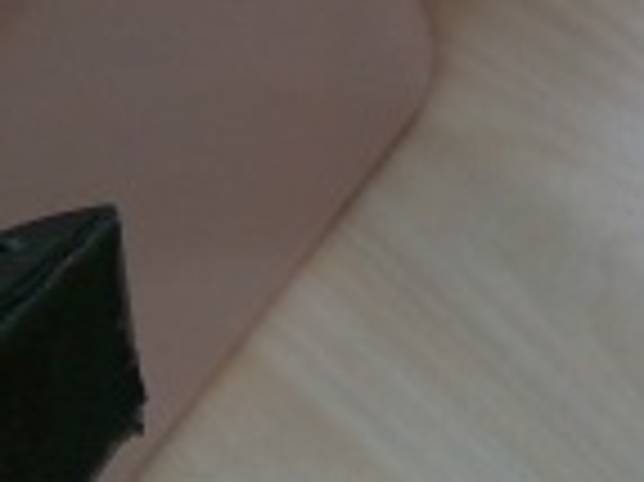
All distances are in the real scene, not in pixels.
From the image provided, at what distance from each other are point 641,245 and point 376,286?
0.198 feet

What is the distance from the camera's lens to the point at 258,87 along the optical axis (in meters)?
0.171

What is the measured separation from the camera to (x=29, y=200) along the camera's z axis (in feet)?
0.475

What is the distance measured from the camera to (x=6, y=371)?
77mm

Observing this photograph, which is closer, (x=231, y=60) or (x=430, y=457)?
(x=231, y=60)

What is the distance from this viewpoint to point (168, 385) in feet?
0.706

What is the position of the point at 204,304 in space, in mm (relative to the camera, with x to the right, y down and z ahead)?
(-22, 12, 204)

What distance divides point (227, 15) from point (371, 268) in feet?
0.291

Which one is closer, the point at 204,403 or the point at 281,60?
the point at 281,60

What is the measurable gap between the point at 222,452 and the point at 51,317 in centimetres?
14.9

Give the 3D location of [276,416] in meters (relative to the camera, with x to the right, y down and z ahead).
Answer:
(-0.009, 0.038, 0.224)

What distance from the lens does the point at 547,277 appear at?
0.213 meters

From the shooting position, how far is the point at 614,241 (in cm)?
21.0

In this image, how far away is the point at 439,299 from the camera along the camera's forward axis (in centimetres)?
21.9

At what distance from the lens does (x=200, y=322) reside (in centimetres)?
20.8

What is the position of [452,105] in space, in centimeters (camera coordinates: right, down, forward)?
(3.1, -3.2, 23.1)

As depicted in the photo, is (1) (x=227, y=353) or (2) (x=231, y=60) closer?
(2) (x=231, y=60)

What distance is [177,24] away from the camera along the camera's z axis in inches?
5.66

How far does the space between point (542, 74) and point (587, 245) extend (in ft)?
0.143

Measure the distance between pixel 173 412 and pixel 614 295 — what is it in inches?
3.89

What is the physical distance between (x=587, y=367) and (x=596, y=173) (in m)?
0.044
